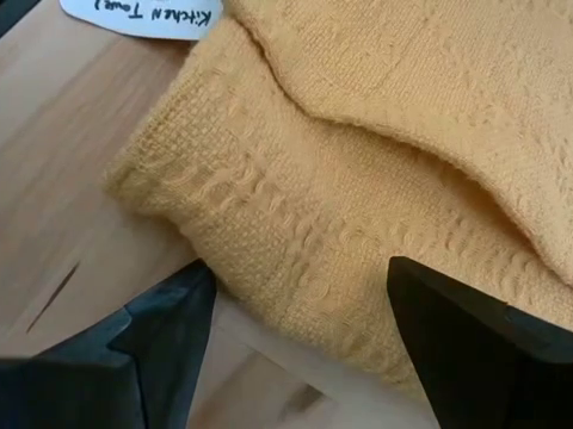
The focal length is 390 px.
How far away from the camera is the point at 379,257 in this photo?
0.112 m

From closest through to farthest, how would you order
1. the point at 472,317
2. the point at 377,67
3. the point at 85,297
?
the point at 472,317 → the point at 85,297 → the point at 377,67

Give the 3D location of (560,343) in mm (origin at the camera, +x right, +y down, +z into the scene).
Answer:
(44, 21, 64)

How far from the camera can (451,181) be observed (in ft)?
0.396

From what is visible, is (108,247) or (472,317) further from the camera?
(108,247)

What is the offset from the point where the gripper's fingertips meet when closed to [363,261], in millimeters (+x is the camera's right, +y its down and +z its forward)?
(17, -5, 0)

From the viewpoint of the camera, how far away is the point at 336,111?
0.110 metres

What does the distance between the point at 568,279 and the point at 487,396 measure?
0.244 feet

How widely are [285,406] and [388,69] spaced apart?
0.339 ft

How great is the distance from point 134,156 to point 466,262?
9.8 centimetres

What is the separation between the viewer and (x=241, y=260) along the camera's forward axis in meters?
0.097

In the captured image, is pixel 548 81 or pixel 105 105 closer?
pixel 105 105

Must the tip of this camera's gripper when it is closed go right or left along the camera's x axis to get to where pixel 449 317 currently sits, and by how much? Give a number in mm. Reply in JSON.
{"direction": "right", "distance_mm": 28}

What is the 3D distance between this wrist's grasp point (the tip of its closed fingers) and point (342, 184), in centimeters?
3.0

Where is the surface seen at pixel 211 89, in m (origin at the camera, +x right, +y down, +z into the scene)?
(-0.018, -0.031, 0.094)

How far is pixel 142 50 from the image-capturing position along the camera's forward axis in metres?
0.109

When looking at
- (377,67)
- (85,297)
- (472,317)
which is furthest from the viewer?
(377,67)

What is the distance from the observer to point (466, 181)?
12.1 centimetres

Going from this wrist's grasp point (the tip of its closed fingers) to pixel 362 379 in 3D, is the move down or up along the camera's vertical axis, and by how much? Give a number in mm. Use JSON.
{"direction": "down", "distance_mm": 29}

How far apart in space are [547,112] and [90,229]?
149mm

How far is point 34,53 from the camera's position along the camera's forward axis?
0.100 m

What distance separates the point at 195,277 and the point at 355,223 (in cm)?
4.8

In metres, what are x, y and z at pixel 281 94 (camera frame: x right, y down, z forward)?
(-0.002, -0.033, 0.107)

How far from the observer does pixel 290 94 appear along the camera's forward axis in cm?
10.7

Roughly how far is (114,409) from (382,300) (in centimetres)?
7.7

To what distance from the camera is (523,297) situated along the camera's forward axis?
0.121 m

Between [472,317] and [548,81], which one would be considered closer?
[472,317]
